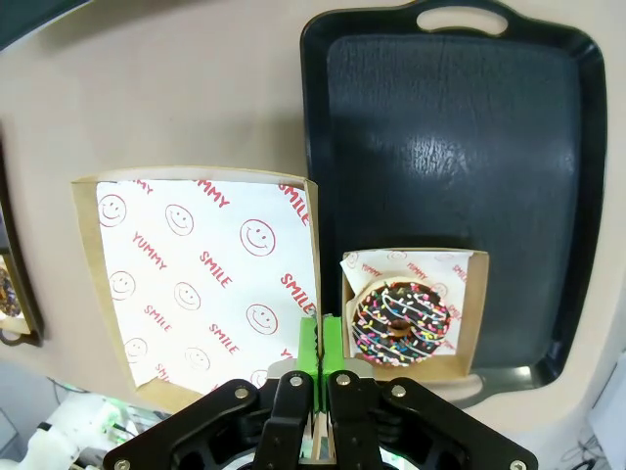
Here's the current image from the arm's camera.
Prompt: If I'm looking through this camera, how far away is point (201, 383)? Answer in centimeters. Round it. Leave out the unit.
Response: 18

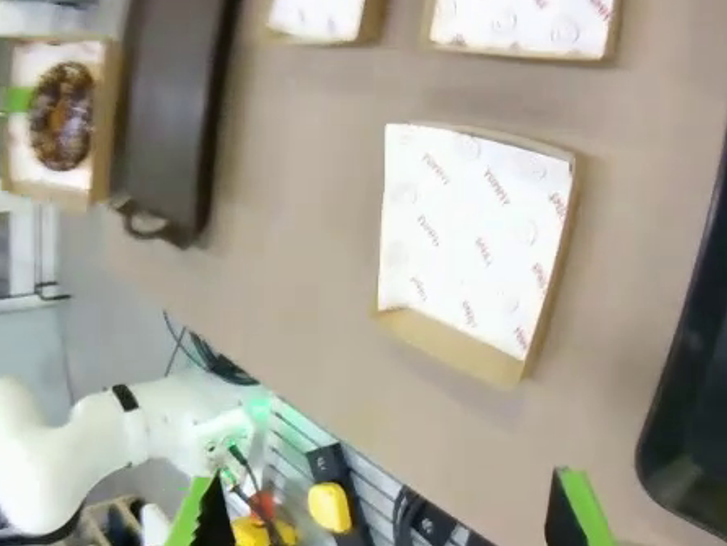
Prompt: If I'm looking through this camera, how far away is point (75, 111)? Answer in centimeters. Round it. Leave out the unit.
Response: 42

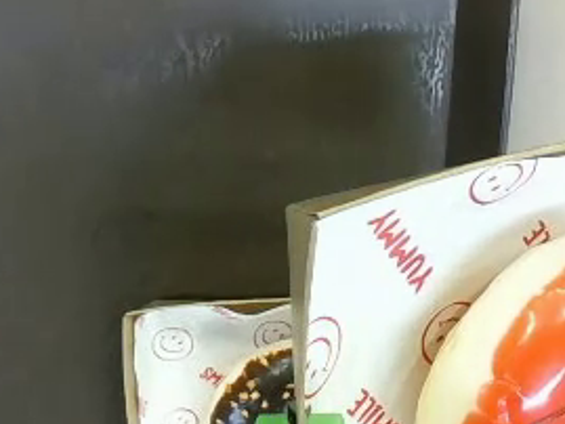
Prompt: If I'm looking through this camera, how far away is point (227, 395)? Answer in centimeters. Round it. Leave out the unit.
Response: 31

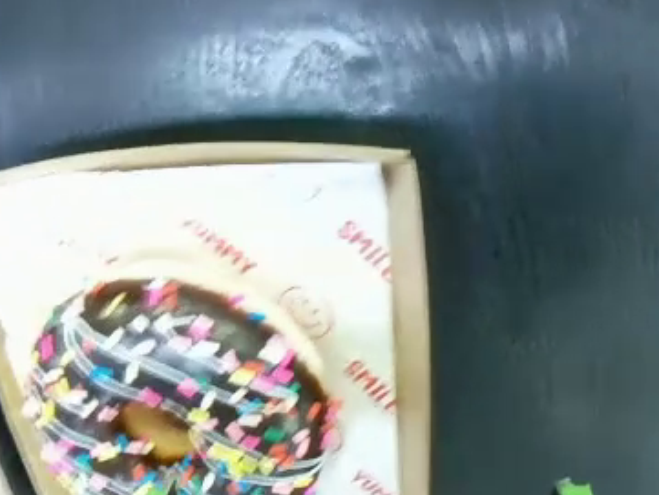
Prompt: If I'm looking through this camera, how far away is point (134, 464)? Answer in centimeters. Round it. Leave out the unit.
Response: 18

